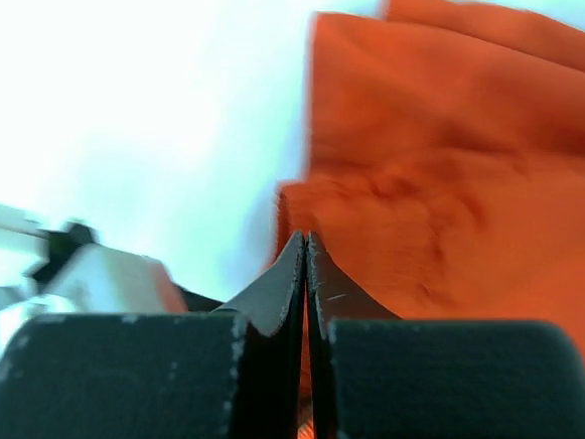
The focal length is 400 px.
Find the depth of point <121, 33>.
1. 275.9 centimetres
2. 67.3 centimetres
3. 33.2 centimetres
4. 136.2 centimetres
3.

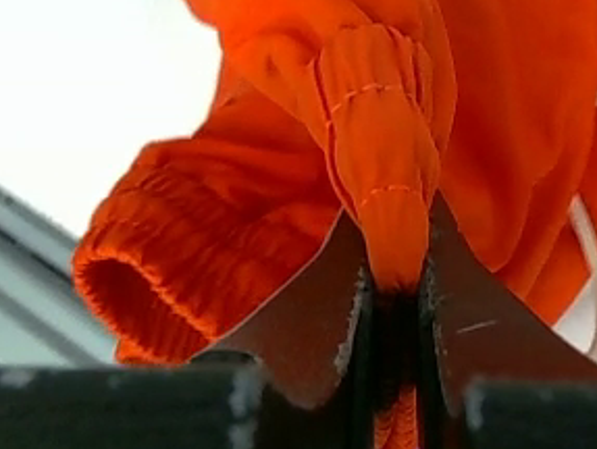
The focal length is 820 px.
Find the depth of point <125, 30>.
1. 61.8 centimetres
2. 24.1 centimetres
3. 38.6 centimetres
3.

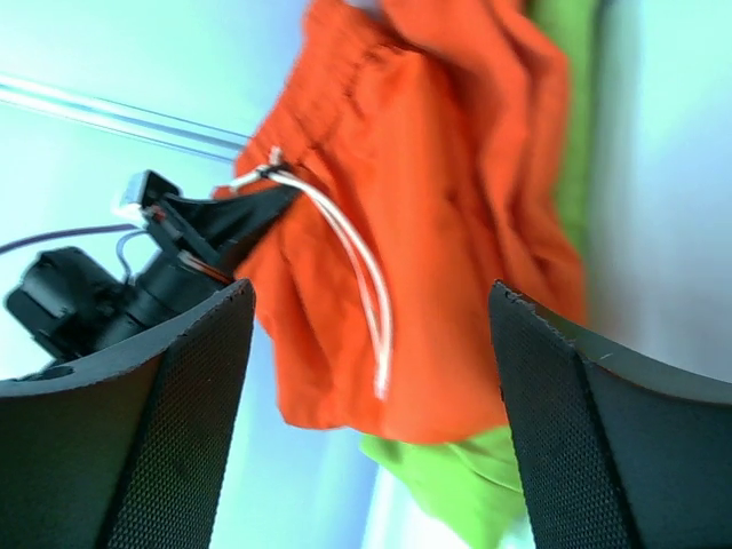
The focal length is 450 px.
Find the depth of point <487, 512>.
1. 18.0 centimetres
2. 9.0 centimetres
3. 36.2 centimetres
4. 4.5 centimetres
1.

